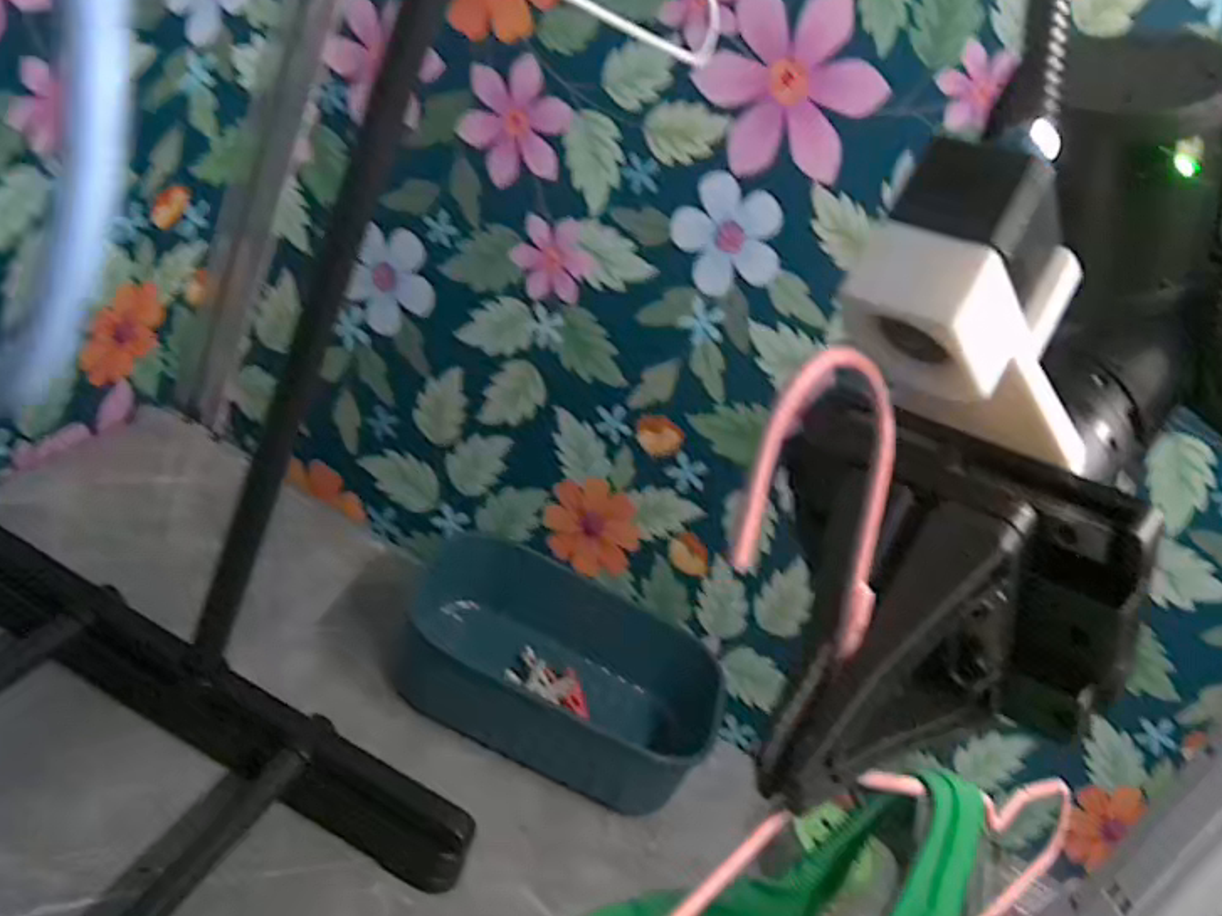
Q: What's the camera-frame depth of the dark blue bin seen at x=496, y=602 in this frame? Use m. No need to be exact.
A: Maybe 0.94 metres.
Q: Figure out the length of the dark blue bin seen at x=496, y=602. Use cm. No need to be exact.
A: Probably 26 centimetres.
